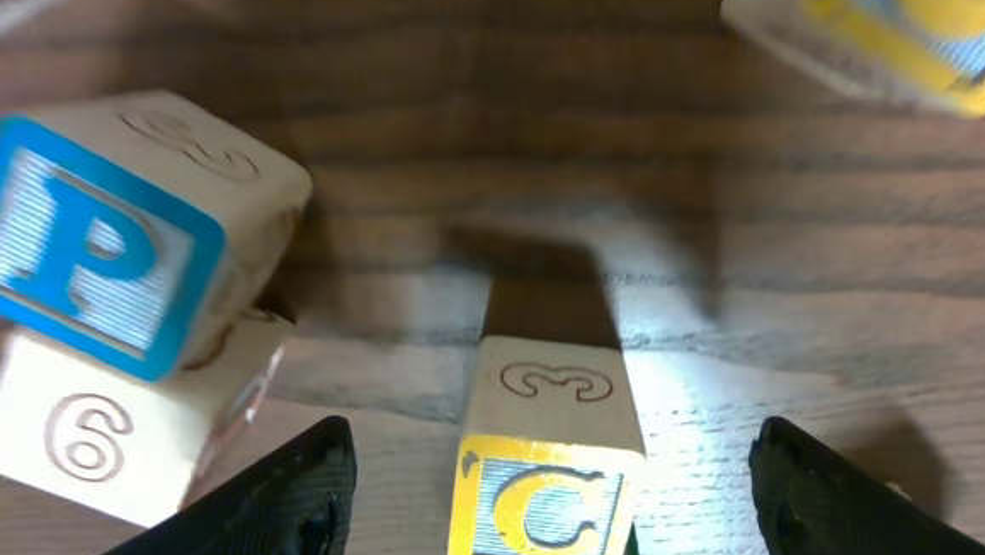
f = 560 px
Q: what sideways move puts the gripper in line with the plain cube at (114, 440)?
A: The lateral shift required before the jaws line up with the plain cube at (114, 440) is 6.6 centimetres to the left.
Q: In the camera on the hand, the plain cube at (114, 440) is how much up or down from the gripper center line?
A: The vertical component of the plain cube at (114, 440)'s offset from the gripper axis, in the wrist image, is 0.9 centimetres up.
